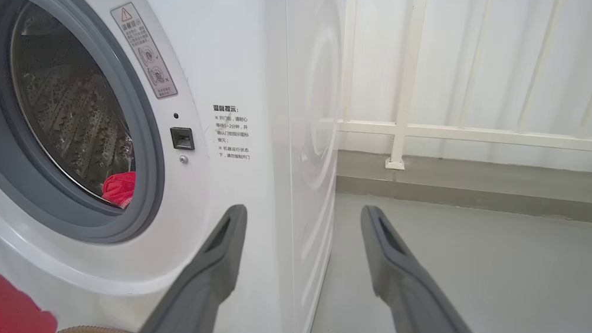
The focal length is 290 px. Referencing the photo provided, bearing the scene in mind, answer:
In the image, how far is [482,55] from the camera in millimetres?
940

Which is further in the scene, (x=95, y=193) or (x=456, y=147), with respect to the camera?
(x=456, y=147)

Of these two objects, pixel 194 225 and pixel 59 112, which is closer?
pixel 194 225

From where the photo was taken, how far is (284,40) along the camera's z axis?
231 millimetres

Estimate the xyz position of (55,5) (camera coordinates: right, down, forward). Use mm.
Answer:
(-215, -145, 246)

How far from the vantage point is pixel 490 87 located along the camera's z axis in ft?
3.188

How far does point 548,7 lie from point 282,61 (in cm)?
105.9

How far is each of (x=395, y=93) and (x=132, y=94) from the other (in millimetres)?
918

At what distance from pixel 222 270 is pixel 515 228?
1072 millimetres

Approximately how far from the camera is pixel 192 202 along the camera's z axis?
308mm

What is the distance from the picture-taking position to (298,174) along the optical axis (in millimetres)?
324

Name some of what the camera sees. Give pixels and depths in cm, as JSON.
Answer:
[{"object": "white railing", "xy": [505, 135], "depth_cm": 95.8}]

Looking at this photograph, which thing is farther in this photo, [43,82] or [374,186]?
[374,186]

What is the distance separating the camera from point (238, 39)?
0.206 m

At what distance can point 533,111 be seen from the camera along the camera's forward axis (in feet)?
3.185

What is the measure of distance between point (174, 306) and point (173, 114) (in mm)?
238

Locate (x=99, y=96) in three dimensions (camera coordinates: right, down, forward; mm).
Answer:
(-419, -149, 604)

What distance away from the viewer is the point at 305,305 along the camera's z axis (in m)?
0.478
